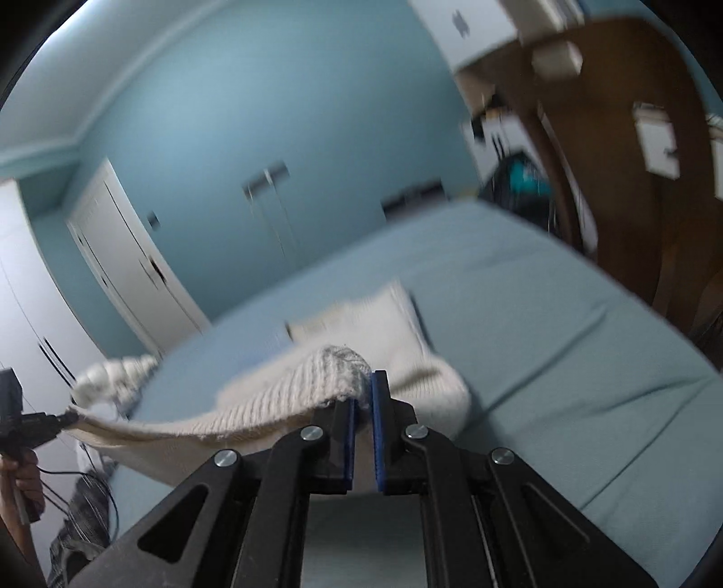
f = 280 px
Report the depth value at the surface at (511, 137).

The surface at (511, 137) appears at a camera distance of 111.1 centimetres.

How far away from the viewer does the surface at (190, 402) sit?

From where the picture was taken, the surface at (190, 402) is about 62.6 centimetres away.

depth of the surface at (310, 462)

The distance from the camera to the surface at (310, 462) is 7.2 centimetres.

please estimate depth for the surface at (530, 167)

In camera coordinates, the surface at (530, 167) has a depth of 98.9 centimetres.

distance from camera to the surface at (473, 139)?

The surface at (473, 139) appears at a camera distance of 148.2 centimetres.

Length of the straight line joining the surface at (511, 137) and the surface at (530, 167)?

The straight-line distance between the surface at (511, 137) and the surface at (530, 167) is 28.2 centimetres.

